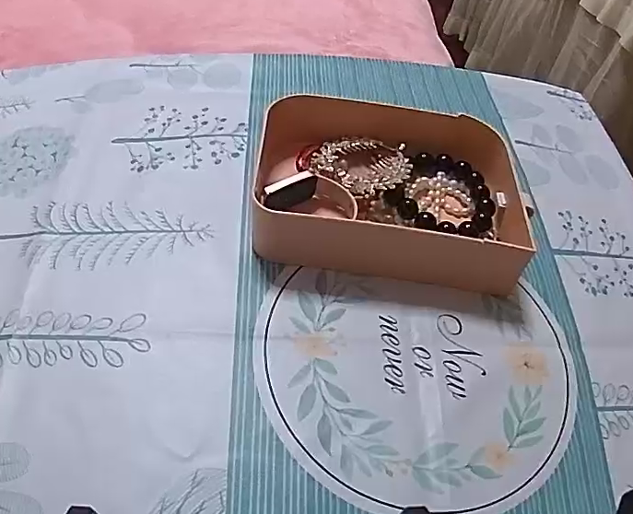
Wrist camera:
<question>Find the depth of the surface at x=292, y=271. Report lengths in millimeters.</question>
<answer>The surface at x=292, y=271 sits about 364 millimeters away.</answer>
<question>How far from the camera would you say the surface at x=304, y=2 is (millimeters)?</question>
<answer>About 883 millimeters.</answer>
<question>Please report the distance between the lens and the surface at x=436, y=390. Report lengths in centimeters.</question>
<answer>About 32.1 centimeters.</answer>
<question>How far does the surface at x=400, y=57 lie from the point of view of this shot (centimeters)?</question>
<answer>Looks like 79.0 centimeters.</answer>
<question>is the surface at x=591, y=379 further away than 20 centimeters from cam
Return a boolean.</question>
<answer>True</answer>
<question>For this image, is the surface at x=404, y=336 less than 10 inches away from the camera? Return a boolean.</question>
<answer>False</answer>
